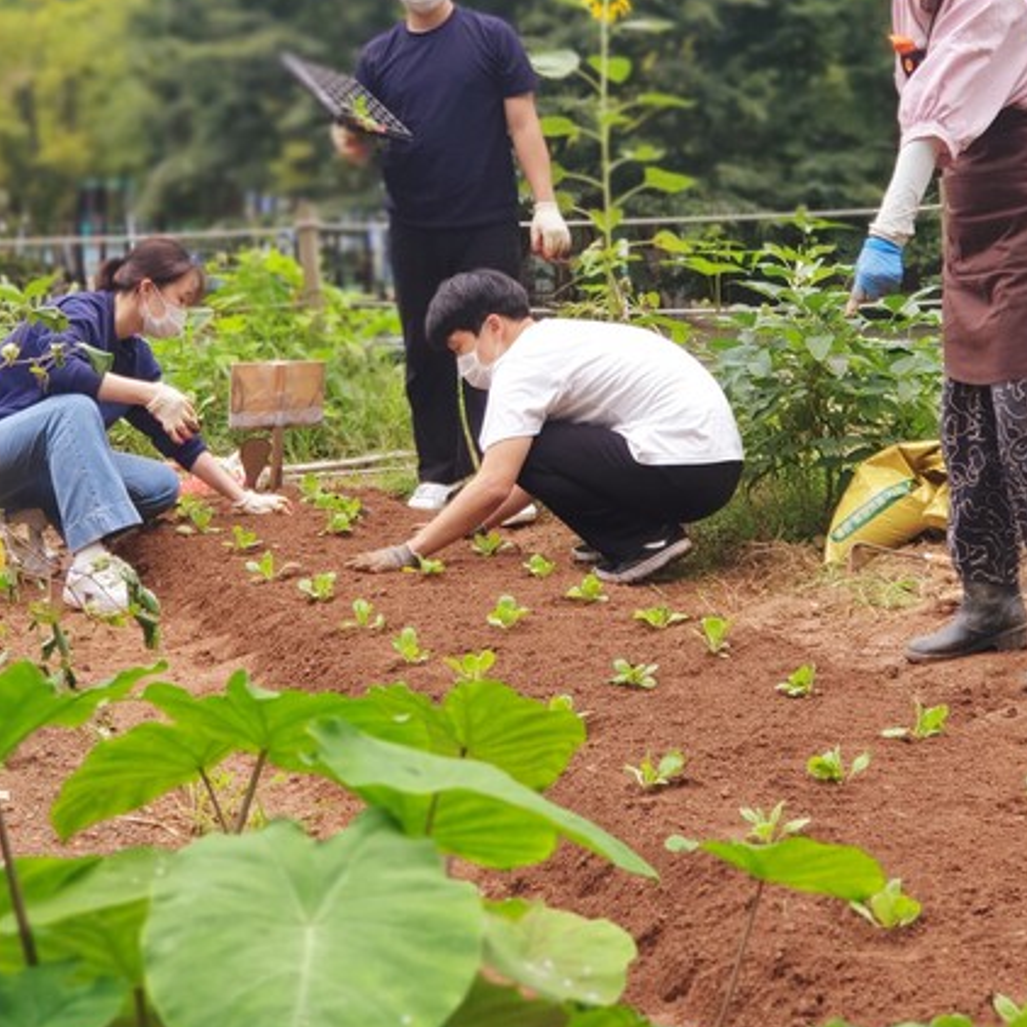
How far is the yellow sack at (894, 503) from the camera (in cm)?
528.5
